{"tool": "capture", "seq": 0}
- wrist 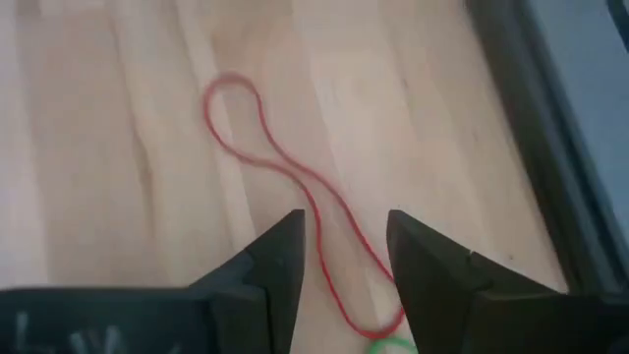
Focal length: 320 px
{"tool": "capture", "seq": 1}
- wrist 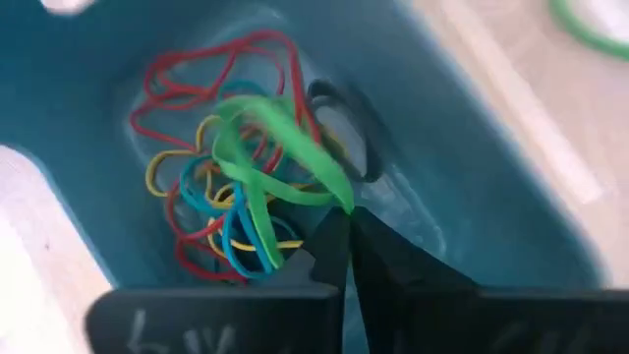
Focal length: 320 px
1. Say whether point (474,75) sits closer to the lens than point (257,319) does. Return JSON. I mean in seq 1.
{"estimate": false}
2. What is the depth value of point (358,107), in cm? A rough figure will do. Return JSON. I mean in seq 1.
{"estimate_cm": 16}
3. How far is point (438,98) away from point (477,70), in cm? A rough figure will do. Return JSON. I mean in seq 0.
{"estimate_cm": 3}
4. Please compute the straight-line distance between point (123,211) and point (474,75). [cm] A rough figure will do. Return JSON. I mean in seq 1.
{"estimate_cm": 19}
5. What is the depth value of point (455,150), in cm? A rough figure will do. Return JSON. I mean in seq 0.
{"estimate_cm": 16}
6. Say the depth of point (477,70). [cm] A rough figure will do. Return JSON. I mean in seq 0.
{"estimate_cm": 17}
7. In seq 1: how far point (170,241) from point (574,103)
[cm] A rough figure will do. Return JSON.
{"estimate_cm": 21}
